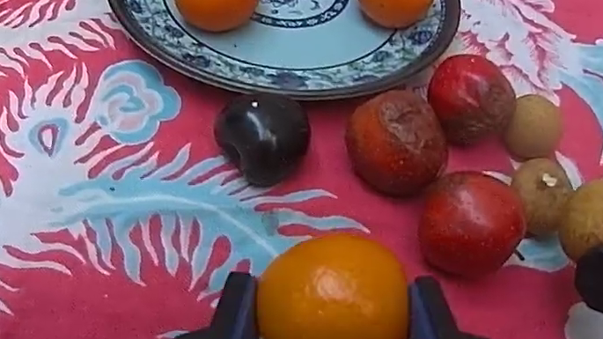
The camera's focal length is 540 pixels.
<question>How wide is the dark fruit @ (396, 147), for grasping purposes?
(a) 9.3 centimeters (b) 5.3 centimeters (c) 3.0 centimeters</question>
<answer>c</answer>
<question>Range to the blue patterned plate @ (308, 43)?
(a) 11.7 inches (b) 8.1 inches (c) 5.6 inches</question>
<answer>b</answer>
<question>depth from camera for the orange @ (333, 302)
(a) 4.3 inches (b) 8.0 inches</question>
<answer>a</answer>
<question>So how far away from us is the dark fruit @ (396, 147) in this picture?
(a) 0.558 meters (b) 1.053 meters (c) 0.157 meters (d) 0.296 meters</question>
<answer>c</answer>
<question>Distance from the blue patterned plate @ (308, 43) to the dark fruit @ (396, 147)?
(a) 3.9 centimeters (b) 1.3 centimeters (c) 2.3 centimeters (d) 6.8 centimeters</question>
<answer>d</answer>
